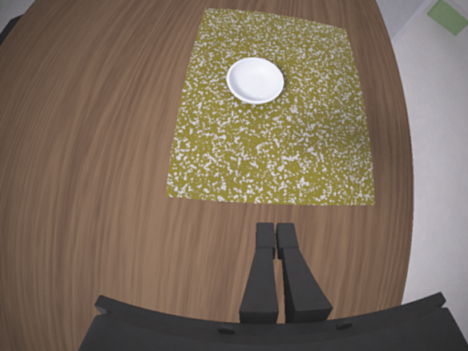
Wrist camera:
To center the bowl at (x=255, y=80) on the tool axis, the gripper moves 1 centimetre left and 7 centimetres up.
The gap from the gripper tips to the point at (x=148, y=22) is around 43 centimetres.
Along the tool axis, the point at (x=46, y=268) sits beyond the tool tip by 3 centimetres.
